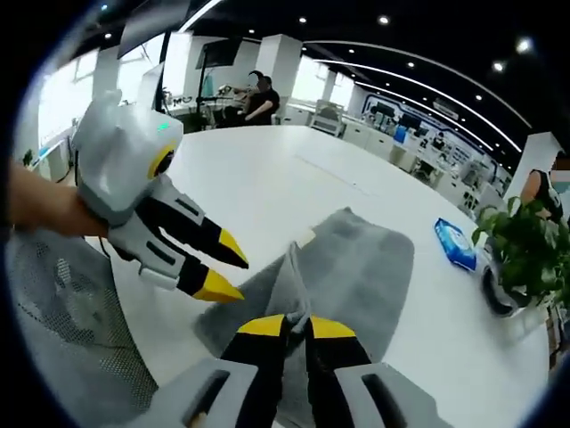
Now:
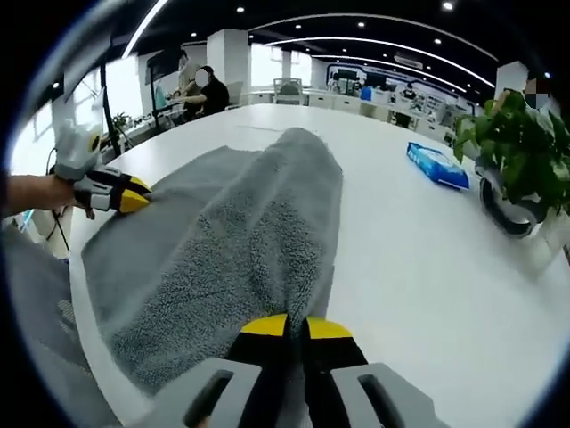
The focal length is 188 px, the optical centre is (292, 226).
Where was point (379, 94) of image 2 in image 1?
[413, 140]
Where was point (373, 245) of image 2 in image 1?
[407, 312]
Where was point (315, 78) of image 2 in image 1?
[353, 105]
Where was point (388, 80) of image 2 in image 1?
[422, 124]
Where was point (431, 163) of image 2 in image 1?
[452, 245]
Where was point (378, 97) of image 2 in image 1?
[410, 142]
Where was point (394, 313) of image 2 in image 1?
[413, 356]
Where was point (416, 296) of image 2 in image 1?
[424, 347]
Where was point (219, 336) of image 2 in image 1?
hidden
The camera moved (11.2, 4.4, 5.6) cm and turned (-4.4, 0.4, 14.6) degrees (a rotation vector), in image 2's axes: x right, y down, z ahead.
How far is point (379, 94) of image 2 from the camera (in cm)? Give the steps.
In image 1: (413, 140)
Lens distortion: too large to triangulate
Depth by eye ≈ 217.9 cm
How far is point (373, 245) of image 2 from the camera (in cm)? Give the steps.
In image 1: (407, 312)
Lens distortion: too large to triangulate
Depth by eye ≈ 17.2 cm
